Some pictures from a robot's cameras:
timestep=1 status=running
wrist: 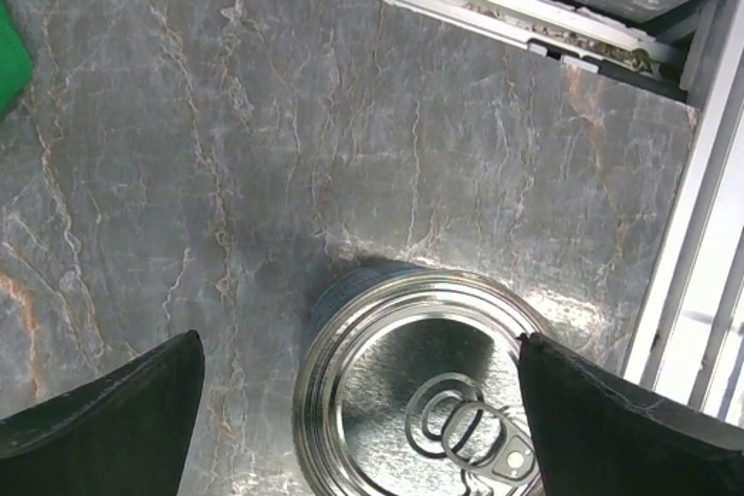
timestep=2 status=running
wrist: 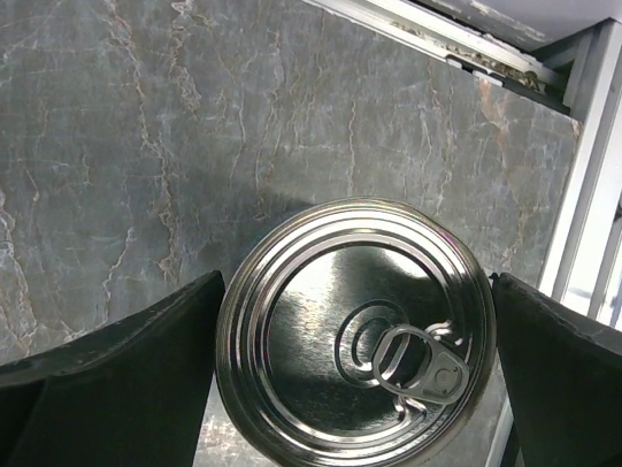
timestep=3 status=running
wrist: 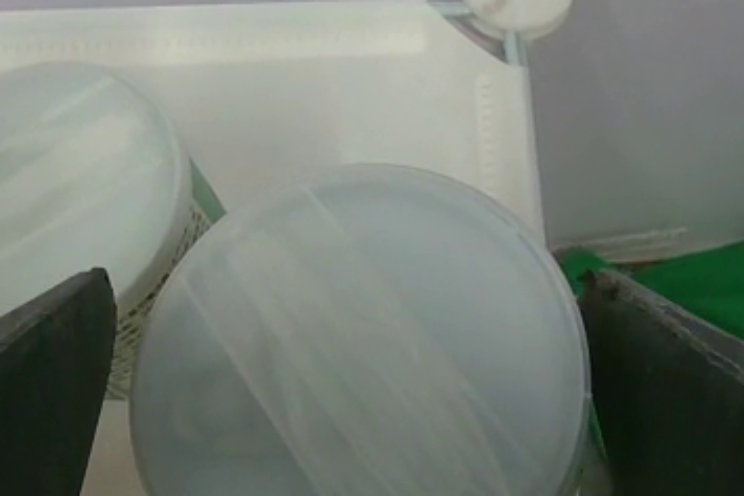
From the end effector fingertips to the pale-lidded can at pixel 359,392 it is three centimetres.
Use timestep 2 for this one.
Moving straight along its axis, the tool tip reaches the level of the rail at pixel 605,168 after thirteen centimetres.
